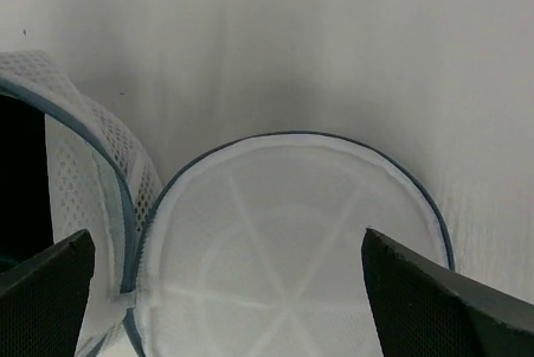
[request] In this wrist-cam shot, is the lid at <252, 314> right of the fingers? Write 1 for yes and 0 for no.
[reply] 1
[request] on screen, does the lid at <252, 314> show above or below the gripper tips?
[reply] below
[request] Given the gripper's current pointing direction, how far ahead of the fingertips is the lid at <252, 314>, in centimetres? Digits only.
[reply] 1.4
